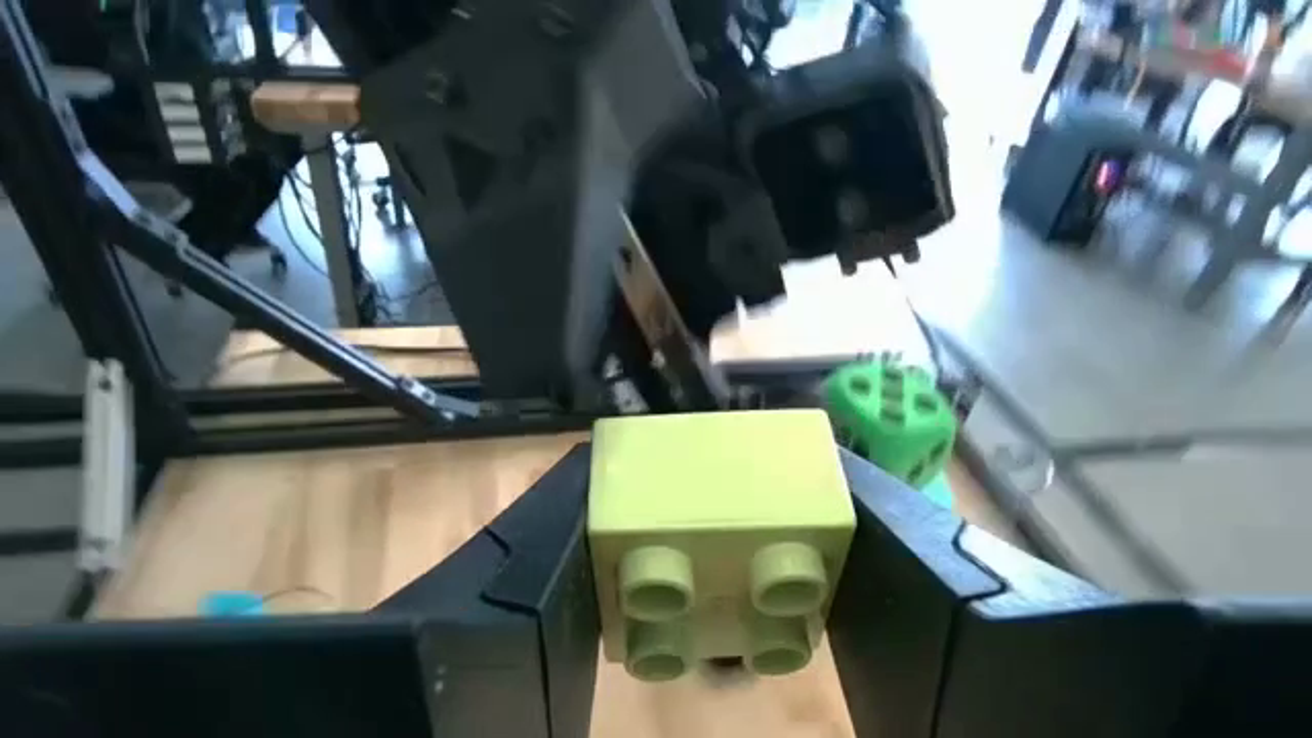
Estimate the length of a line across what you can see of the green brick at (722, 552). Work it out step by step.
True span ≈ 3.2 cm
Edge pixels: (715, 414), (728, 654)
Span in pixels = √((728 - 715)² + (654 - 414)²) = 240 px
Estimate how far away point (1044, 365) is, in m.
2.475
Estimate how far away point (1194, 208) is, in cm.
301.8
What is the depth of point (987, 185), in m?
3.910
